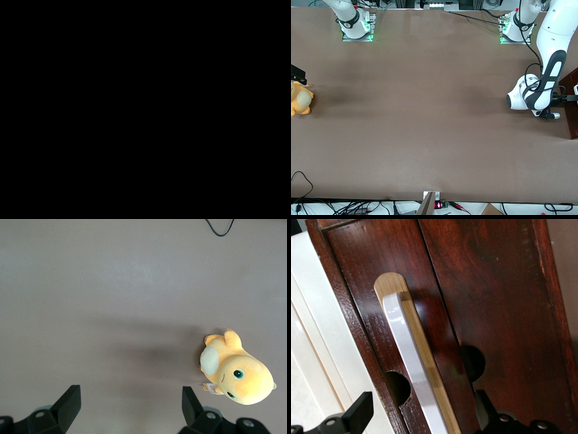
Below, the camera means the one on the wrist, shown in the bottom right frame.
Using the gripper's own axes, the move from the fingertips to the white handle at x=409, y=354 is 0.9 cm left, 3.5 cm up and 1.7 cm back.
